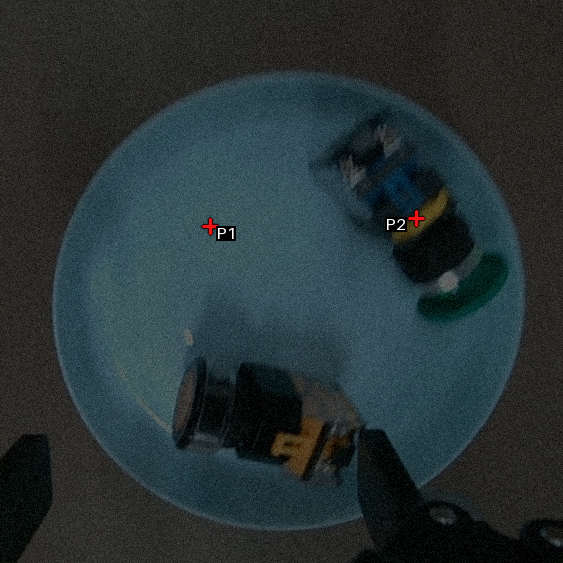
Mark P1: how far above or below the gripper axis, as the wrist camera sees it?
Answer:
up: 65mm
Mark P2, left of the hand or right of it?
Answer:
right
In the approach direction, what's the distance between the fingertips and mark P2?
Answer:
22mm
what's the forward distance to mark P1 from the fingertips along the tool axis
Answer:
57mm
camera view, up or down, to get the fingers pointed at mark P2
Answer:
up
